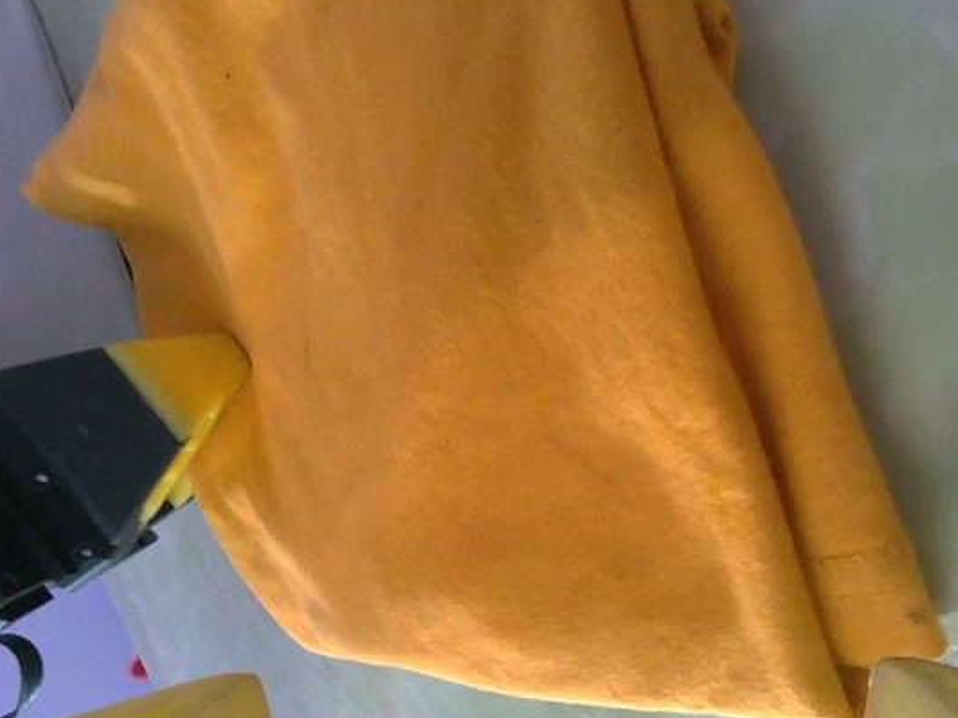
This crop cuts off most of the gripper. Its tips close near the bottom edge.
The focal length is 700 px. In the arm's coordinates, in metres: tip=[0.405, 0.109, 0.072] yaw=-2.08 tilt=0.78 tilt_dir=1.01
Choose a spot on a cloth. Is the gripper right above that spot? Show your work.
Cloth: at (539, 450)
Spot straight below the gripper: (738, 565)
Offset right in the image: about -0.047 m
Offset up in the image: about 0.008 m
Image right, in the arm's axes = (cos(yaw), sin(yaw)) = (cos(-2.08), sin(-2.08)) = (-0.487, -0.873)
Image up, in the arm's axes = (-sin(yaw), cos(yaw)) = (0.873, -0.487)
Move = offset right * image right + offset up * image up = -0.047 * (-0.487, -0.873) + 0.008 * (0.873, -0.487) = (0.030, 0.037) m
Goal = tip + move = (0.405, 0.109) + (0.030, 0.037) = (0.435, 0.146) m
Length of the move = sqrt(0.030^2 + 0.037^2) = 0.048 m
Lined up (within 0.02 m)? 0.048 >= 0.02, so no
